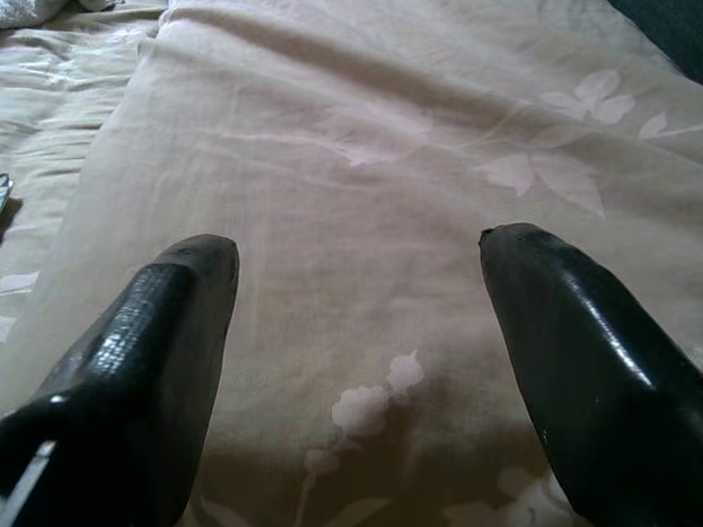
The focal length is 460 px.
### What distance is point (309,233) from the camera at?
About 18.1 cm.

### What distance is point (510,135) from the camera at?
About 20.8 cm.

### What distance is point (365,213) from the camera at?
About 18.6 cm.

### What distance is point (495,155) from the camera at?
About 20.1 cm.

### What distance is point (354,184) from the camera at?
About 19.7 cm.

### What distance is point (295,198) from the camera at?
About 19.4 cm.

